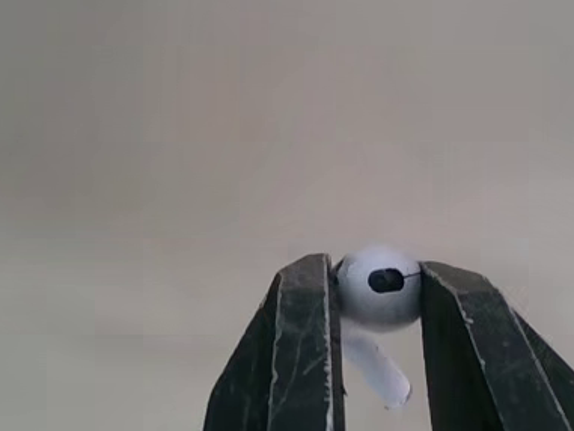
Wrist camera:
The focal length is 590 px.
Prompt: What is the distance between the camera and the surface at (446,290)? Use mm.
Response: 83 millimetres

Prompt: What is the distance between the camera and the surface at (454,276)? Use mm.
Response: 89 millimetres

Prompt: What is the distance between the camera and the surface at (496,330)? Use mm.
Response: 71 millimetres

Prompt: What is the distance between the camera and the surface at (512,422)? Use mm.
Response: 58 millimetres

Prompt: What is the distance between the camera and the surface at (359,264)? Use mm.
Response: 92 millimetres

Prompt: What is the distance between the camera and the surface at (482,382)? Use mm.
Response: 64 millimetres

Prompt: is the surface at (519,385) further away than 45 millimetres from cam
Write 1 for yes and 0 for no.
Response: 1

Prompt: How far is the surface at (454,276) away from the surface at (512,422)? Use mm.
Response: 33 millimetres

